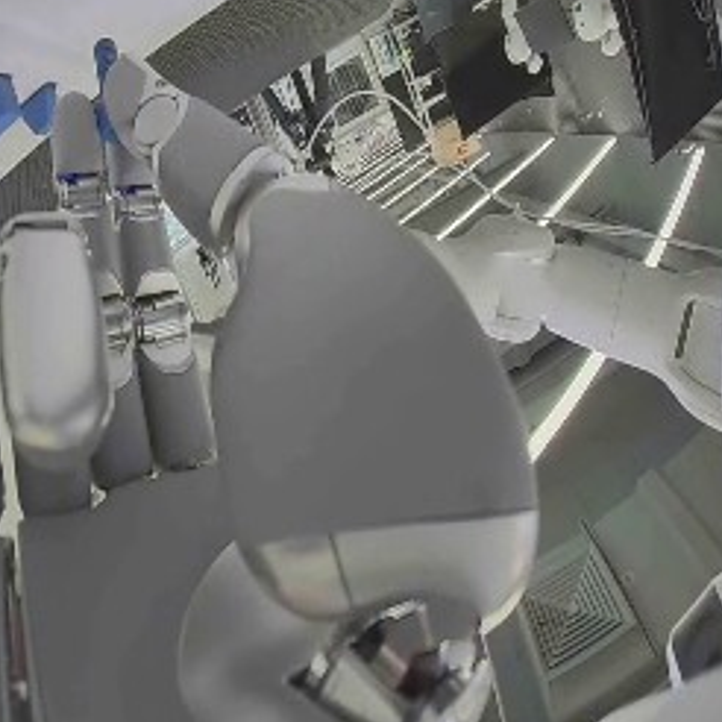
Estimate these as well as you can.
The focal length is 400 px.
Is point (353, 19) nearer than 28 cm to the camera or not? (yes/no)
no
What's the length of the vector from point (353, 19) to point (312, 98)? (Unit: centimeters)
28.9 cm
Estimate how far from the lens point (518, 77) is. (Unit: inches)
102.9 in
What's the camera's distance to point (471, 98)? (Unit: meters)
2.568 m
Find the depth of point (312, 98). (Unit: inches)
27.8 in
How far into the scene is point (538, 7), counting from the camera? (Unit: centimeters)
178.0 cm
